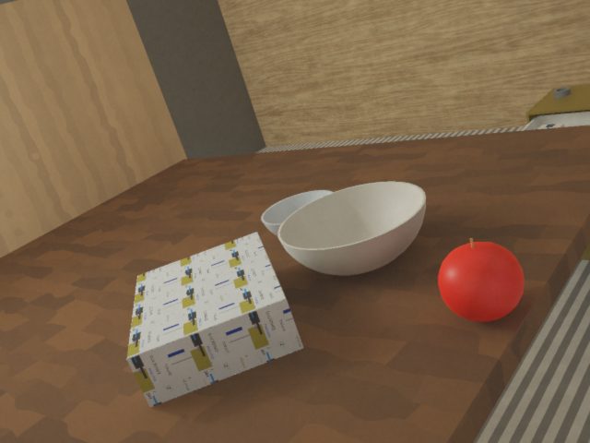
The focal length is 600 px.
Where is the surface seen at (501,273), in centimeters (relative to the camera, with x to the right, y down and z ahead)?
(18.5, 4.7, 53.6)

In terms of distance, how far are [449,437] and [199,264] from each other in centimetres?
40.1

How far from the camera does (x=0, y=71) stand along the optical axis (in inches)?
51.49

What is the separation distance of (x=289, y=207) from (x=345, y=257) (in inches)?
11.26

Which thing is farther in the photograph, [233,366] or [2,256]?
[2,256]

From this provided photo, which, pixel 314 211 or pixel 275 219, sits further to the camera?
pixel 275 219

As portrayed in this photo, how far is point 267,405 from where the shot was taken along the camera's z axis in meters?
0.557

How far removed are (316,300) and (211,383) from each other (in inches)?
6.45

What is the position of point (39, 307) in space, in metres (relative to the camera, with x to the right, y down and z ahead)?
(-0.413, 0.139, 0.966)

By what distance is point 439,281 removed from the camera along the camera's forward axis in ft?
1.889

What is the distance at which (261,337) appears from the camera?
0.612 metres

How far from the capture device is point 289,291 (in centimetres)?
75.5

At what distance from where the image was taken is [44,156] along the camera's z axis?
1.384 metres

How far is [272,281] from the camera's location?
0.648 m

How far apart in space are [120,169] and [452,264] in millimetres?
1153

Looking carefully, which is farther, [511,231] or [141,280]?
[141,280]

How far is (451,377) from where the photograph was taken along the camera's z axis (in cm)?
51.7
